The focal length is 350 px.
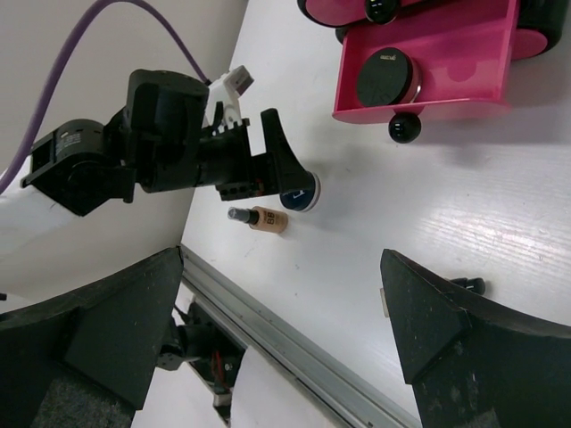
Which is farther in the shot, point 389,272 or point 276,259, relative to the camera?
point 276,259

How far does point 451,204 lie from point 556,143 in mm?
106

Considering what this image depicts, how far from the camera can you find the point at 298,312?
1.659ft

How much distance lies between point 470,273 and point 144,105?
1.138ft

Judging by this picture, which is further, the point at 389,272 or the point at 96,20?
the point at 96,20

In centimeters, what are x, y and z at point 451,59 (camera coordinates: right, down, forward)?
(14.7, -14.2, 32.2)

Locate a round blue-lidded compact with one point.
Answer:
[299,195]

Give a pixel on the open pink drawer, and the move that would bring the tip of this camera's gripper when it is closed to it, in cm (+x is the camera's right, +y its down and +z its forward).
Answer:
[446, 62], offset (15.0, -15.9, 17.7)

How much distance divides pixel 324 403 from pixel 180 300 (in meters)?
0.423

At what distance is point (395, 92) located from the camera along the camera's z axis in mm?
333

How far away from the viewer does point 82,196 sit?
1.043 feet

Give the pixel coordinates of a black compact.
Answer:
[385,75]

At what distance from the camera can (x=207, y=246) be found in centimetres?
72.5

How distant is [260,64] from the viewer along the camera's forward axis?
69.8cm

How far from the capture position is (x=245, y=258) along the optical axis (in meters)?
0.620

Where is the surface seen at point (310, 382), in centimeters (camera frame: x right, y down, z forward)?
(2.4, 23.2, 47.1)

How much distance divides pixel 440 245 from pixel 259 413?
36.7cm

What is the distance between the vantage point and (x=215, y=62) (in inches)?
32.93

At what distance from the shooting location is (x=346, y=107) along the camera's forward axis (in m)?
0.385

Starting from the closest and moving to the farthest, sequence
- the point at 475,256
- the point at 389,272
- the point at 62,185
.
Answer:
the point at 389,272
the point at 62,185
the point at 475,256
